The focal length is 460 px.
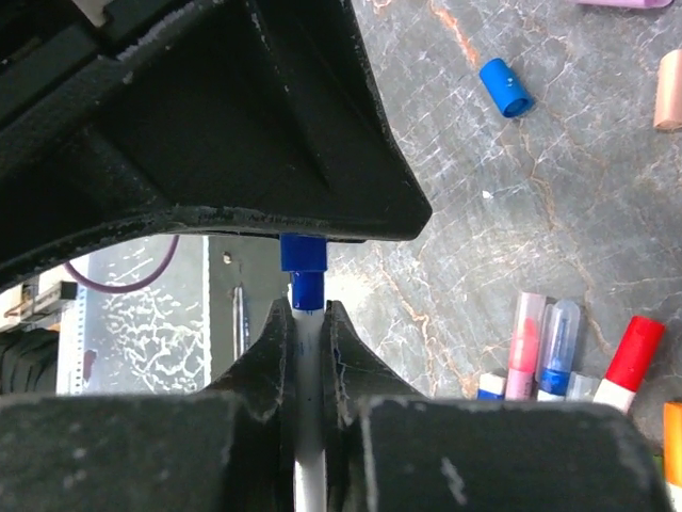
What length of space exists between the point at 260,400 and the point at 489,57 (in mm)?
260

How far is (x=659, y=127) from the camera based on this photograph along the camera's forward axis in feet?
0.679

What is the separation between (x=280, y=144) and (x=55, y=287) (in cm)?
74.6

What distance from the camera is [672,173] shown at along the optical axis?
0.204 meters

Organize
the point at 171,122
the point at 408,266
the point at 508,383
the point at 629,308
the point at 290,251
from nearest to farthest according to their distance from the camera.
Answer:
1. the point at 171,122
2. the point at 290,251
3. the point at 629,308
4. the point at 508,383
5. the point at 408,266

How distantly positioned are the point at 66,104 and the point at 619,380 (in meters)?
0.216

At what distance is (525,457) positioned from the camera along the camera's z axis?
32 mm

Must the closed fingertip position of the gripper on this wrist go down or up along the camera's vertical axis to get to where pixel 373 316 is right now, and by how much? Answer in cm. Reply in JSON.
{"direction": "down", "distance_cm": 2.2}

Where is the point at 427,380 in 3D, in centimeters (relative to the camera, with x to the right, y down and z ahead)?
(5.0, 7.3, 27.1)

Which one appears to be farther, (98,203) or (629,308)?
(629,308)

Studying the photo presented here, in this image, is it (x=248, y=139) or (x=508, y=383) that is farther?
(x=508, y=383)

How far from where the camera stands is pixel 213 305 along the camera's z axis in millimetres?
431

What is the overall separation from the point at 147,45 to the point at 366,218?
64mm

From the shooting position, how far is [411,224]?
0.424 feet

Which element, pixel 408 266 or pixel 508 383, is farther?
pixel 408 266

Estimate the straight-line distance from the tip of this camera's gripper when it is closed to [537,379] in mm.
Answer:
133

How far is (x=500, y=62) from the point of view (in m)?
0.252

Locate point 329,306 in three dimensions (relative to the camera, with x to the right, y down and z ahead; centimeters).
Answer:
(-0.3, 1.5, 13.7)

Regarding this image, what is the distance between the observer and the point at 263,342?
104 millimetres

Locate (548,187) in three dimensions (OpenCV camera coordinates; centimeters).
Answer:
(10.5, -3.5, 23.9)

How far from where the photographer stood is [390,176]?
0.123 metres

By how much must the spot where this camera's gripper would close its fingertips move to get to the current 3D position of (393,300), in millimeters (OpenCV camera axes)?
(42, 11, 146)

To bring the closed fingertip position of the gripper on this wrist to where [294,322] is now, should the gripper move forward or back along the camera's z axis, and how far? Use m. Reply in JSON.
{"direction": "back", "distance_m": 0.030}

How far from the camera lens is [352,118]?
0.373ft

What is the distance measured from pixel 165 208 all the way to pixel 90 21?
2.9 centimetres

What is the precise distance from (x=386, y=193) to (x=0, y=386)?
105.8cm

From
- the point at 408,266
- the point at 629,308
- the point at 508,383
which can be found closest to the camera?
the point at 629,308
